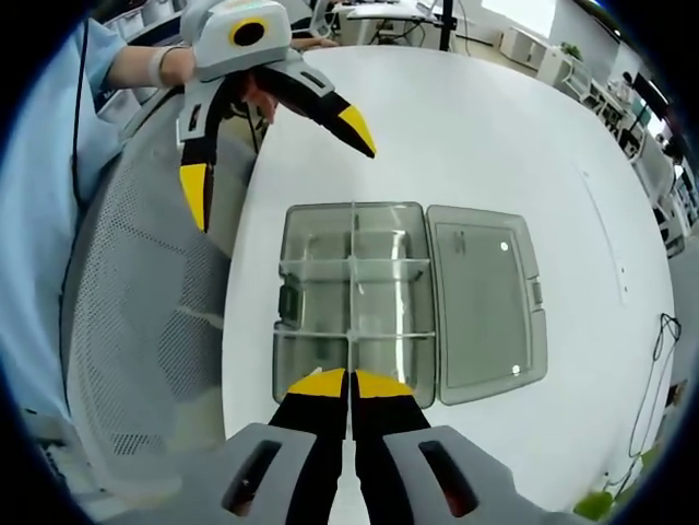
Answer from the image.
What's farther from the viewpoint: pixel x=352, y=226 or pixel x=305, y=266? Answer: pixel x=352, y=226
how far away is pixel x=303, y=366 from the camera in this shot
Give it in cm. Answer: 18.9
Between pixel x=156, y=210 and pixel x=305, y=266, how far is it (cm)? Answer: 18.4
